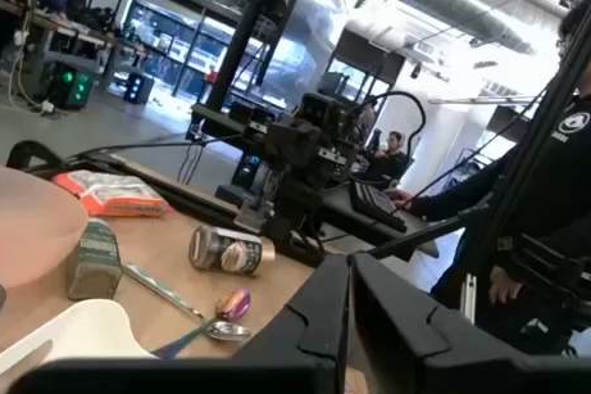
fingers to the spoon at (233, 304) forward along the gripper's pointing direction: 31.5 cm
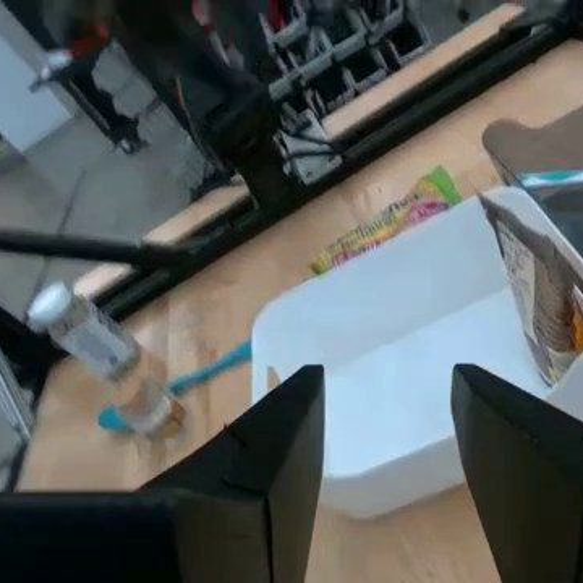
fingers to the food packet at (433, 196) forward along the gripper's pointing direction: 35.1 cm
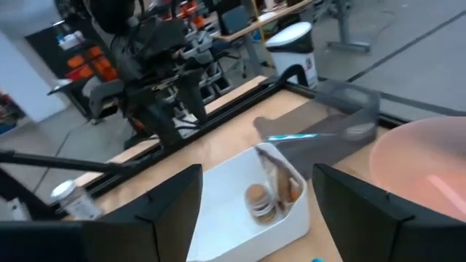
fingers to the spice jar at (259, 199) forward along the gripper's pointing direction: 18.3 cm
